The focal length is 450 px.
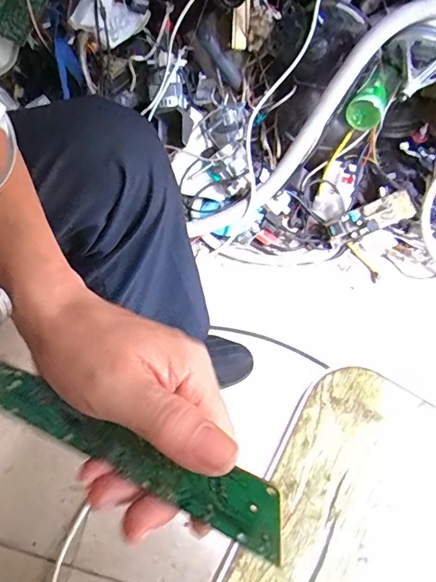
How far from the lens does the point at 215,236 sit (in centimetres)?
93.8

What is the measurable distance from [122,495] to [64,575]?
49.7 centimetres

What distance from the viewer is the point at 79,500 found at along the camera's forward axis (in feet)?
2.146

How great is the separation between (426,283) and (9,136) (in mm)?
909

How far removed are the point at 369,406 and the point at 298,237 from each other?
2.323ft

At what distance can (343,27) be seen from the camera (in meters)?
0.855

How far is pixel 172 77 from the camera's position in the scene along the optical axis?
912 mm

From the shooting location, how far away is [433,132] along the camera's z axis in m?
0.930

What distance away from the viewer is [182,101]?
924 millimetres

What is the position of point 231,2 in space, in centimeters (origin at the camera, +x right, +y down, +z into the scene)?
(2.7, -58.1, 86.4)

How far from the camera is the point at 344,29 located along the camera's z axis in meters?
0.857

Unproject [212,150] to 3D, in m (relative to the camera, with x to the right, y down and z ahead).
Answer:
(-0.013, -0.311, 0.969)

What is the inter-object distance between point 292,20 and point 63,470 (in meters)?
0.909

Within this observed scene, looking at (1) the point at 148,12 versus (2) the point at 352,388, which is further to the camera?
(1) the point at 148,12

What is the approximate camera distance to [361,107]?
0.887m

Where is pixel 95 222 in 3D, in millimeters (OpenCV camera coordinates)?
(-104, -58, 369)

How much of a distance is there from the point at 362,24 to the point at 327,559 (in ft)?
3.135

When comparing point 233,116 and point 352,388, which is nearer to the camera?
point 352,388

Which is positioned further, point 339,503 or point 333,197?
point 333,197

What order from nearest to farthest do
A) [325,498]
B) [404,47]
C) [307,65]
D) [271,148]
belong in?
[325,498] < [404,47] < [307,65] < [271,148]

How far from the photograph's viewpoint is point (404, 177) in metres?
1.012

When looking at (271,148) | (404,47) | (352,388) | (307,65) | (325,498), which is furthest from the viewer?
(271,148)

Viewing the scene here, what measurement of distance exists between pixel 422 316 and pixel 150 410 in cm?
87.1
